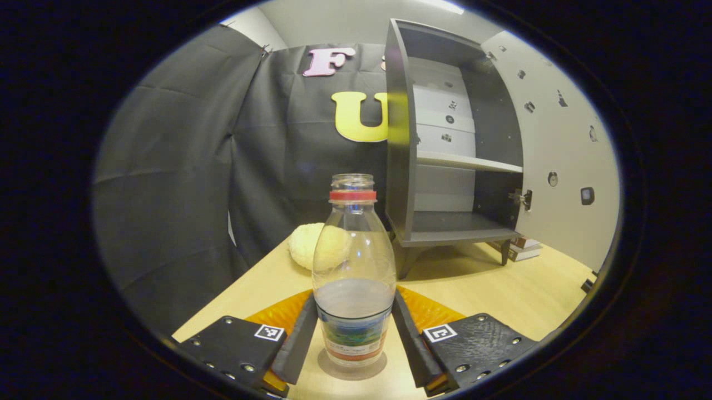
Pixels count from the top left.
Q1. Could you check which is nearer to the camera, the spot at column 411, row 89 or the spot at column 242, row 175?
A1. spot at column 411, row 89

Q2. Work out how far the spot at column 238, row 264 is from the camera's viewpoint. Report lengths in meters. Just the number.
A2. 0.769

Q3. Depth to the spot at column 277, row 325, please. Report lengths in meters. Just the number.
A3. 0.076

Q4. At what distance from the camera does the spot at column 308, row 141 appear? Report lengths in meters. Just the number.
A4. 0.750

